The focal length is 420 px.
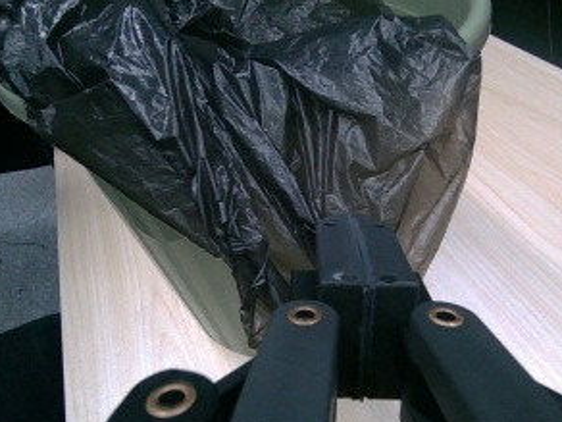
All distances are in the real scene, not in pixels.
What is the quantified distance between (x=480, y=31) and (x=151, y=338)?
10.68 inches

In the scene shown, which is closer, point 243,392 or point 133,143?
point 243,392

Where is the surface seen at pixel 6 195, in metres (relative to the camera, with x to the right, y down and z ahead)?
(-0.947, -0.053, 1.504)

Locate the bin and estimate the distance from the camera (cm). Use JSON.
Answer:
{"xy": [391, 126], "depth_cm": 11.9}

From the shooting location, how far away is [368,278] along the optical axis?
0.254 feet

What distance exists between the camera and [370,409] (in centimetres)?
24.6

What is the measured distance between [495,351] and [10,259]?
1491 mm

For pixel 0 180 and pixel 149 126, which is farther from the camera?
pixel 0 180

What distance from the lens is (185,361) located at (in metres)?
0.28

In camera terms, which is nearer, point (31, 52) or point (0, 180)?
point (31, 52)

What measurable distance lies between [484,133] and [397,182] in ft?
1.15

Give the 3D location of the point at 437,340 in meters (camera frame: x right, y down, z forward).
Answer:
(0.024, 0.020, 0.062)

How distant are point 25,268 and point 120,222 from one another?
42.09 inches

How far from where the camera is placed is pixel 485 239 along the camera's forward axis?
1.066 feet

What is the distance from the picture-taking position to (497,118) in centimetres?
43.8

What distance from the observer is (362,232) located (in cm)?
9.7

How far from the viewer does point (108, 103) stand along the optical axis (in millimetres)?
120

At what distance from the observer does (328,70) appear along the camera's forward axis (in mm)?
127
